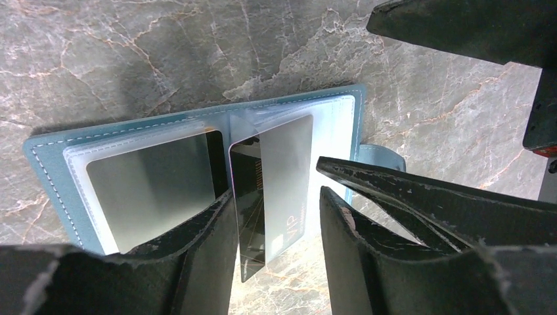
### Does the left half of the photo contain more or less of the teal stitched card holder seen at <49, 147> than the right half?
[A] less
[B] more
[B]

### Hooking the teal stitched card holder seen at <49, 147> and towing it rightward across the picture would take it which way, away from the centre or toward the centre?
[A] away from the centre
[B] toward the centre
[B]

